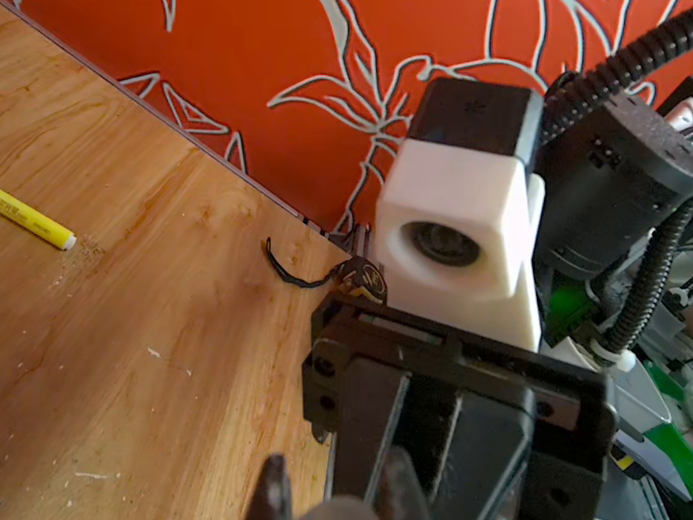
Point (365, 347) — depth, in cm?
18.0 centimeters
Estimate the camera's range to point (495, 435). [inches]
6.3 inches
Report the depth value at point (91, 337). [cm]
42.5 centimeters
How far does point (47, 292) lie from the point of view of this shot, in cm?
42.3 centimeters
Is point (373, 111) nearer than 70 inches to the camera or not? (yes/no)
yes
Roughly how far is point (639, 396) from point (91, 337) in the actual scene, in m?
0.877 meters
